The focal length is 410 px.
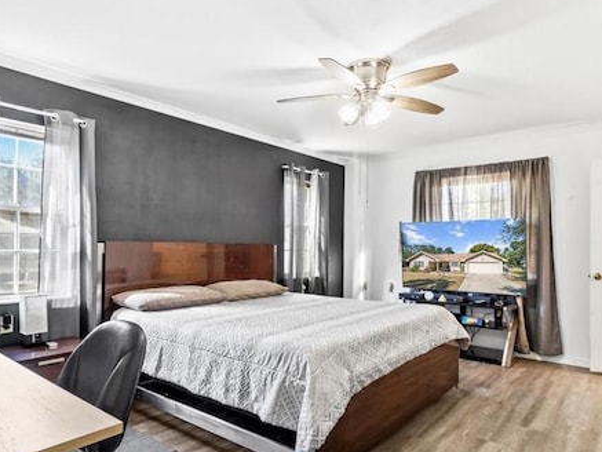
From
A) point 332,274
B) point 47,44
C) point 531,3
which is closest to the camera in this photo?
point 531,3

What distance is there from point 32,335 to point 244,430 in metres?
1.80

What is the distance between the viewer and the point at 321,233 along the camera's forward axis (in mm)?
5643

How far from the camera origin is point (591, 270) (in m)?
4.14

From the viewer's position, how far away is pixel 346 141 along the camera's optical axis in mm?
5246

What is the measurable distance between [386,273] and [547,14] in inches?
162

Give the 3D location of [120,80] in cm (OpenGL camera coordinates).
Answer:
(-148, 118, -343)

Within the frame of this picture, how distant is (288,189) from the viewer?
206 inches

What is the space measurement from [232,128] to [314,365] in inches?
131

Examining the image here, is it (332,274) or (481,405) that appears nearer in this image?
(481,405)

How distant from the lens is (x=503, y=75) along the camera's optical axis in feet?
10.5

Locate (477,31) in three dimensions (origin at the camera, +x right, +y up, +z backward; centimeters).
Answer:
(108, 118, -255)

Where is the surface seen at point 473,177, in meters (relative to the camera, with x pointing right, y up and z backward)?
(2.16, 0.60, -5.12)

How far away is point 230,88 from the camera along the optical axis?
3.56 meters

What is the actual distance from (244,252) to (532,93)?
318 cm

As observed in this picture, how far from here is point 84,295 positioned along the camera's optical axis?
10.7ft

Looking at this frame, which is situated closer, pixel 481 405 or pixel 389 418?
pixel 389 418

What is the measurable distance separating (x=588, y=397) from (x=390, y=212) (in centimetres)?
329

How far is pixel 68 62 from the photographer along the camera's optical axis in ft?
10.2

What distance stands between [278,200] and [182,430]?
3.10 metres

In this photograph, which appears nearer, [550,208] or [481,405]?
[481,405]

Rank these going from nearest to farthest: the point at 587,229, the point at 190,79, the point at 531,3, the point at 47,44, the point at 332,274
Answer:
the point at 531,3 < the point at 47,44 < the point at 190,79 < the point at 587,229 < the point at 332,274

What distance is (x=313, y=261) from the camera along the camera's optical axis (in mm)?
5561
